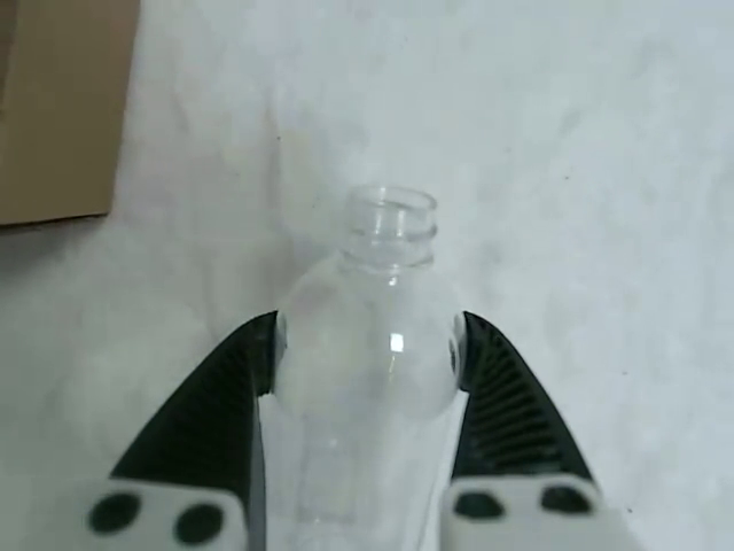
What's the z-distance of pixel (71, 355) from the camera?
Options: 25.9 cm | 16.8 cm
16.8 cm
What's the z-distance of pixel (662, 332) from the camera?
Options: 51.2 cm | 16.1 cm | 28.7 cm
16.1 cm
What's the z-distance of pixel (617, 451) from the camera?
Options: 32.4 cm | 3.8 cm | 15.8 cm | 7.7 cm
15.8 cm
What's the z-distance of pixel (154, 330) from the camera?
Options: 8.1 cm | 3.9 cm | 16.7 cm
16.7 cm
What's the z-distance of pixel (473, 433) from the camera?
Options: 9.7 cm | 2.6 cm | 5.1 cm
9.7 cm
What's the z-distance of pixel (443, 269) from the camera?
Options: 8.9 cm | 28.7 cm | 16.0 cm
16.0 cm
